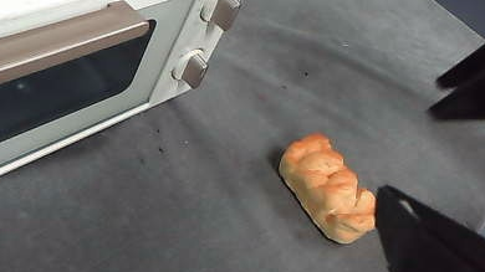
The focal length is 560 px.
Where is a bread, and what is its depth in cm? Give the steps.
Position in the image: (330, 188)
Edges: (291, 144), (364, 234)
Apparent size = sqrt((364 - 291)**2 + (234 - 144)**2) = 116 px
Real size ~ 10.3 cm
Depth = focal length * real size / apparent size = 560 * 10.3 / 116 = 49.7 cm
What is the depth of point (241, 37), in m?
0.705
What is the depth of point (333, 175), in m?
0.523
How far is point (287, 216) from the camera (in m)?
0.537
